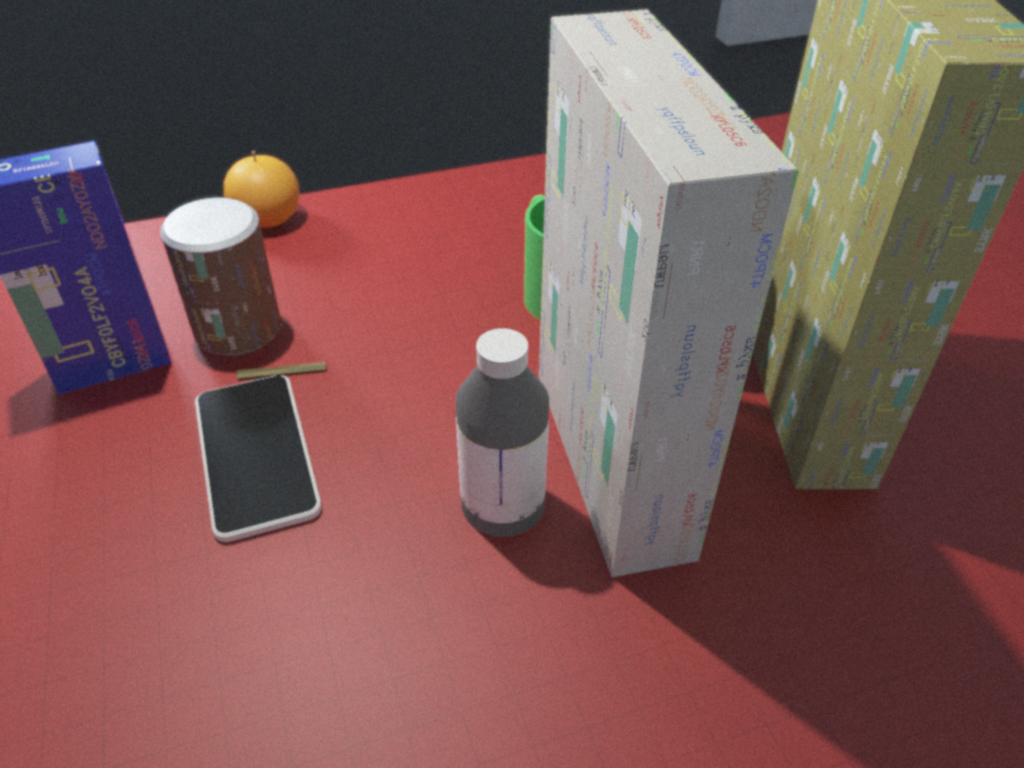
i need the depth for pixel <68, 86>
=> 2.848 m.
i need the depth for the box near <75, 269>
=> 0.620 m.
i need the depth for the bottle near <502, 438>
=> 0.513 m.
i need the depth for the phone near <255, 458>
=> 0.618 m.
i need the depth for pixel <241, 299>
=> 0.677 m.
i need the depth for pixel <758, 336>
=> 0.700 m.
